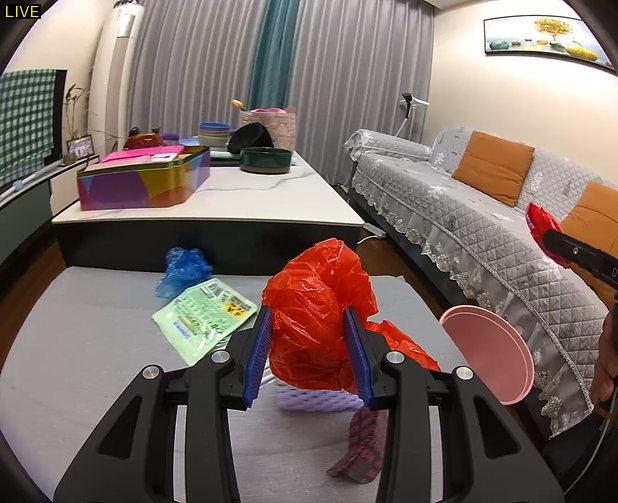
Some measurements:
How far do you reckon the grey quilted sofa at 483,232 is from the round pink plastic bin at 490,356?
roughly 16.3 in
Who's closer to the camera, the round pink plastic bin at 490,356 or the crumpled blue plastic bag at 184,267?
the crumpled blue plastic bag
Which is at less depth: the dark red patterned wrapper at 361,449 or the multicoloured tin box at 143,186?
the dark red patterned wrapper
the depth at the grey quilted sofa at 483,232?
roughly 24.7 in
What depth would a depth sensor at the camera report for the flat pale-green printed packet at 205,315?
roughly 10.8 in
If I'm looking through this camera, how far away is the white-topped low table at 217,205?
roughly 14.3 in
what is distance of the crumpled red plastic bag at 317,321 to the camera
roughly 4.2 in
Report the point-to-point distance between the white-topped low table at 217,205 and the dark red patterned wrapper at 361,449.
roughly 15.1 in
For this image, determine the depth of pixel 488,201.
roughly 33.8 in
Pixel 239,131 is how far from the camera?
roughly 27.4 in
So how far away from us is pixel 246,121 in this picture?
roughly 29.7 in
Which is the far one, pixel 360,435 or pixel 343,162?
pixel 343,162
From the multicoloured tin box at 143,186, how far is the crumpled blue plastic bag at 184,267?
roughly 6.1 in
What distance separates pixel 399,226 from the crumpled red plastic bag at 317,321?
roughly 44.1 in
